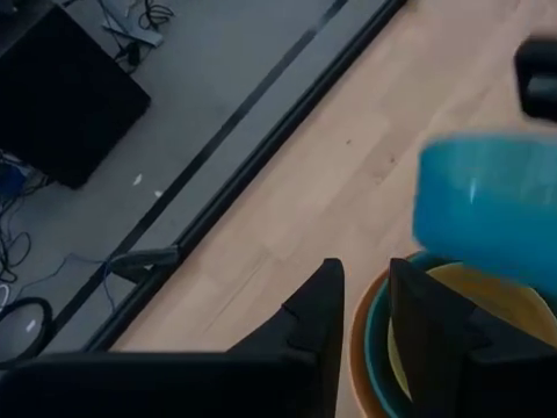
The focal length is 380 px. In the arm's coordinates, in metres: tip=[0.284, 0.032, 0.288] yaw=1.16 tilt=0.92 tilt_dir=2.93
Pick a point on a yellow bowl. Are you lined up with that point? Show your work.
Yellow bowl: at (512, 302)
Going straight down, the gripper lands at: (425, 391)
Offset right in the picture ≈ 0.078 m
Offset up in the picture ≈ 0.054 m
Picture right, in the arm's axes = (cos(yaw), sin(yaw)) = (cos(1.16), sin(1.16)) = (0.399, 0.917)
Picture up, in the arm's axes = (-sin(yaw), cos(yaw)) = (-0.917, 0.399)
Move = offset right * picture right + offset up * picture up = 0.078 * (0.399, 0.917) + 0.054 * (-0.917, 0.399) = (-0.018, 0.093) m
Goal = tip + move = (0.284, 0.032) + (-0.018, 0.093) = (0.266, 0.125) m
Length of the move = sqrt((-0.018)^2 + 0.093^2) = 0.095 m
Lined up (within 0.02 m)? 0.095 >= 0.02, so no
